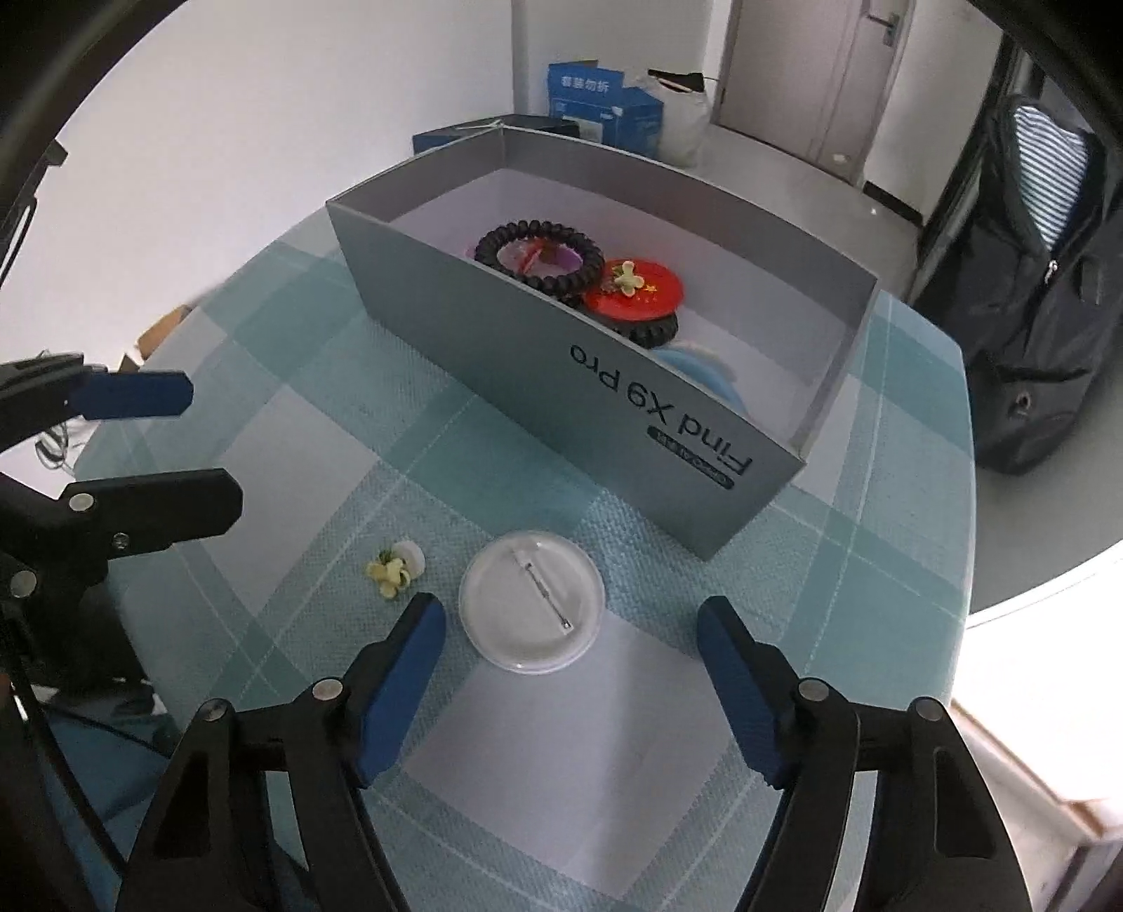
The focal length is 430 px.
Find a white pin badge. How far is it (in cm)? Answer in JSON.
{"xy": [532, 602], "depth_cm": 12.0}
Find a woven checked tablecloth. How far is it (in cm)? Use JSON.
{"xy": [316, 457], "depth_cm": 14.0}
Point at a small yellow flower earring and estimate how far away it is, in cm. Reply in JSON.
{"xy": [394, 569], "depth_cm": 11.5}
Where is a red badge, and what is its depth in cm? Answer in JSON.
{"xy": [639, 292], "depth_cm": 15.7}
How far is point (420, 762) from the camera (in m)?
0.098
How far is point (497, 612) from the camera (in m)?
0.118
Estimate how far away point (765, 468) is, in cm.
8.0
